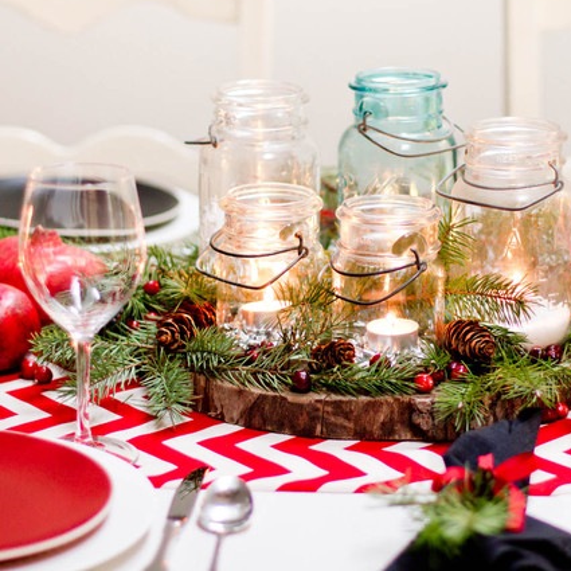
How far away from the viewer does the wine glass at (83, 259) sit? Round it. Roughly 1.3 meters.
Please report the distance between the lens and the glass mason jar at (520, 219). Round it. Roughly 1.4 meters.
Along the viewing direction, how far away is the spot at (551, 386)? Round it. Roughly 1.3 meters.
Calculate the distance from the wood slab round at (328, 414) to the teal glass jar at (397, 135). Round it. Roughly 0.3 meters.
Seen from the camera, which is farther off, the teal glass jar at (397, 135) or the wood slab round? The teal glass jar.
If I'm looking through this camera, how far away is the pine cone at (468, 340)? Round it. Roughly 1.4 meters.
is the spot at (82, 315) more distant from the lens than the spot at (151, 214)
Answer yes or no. No.
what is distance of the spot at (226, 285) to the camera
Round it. Roughly 1.4 meters.
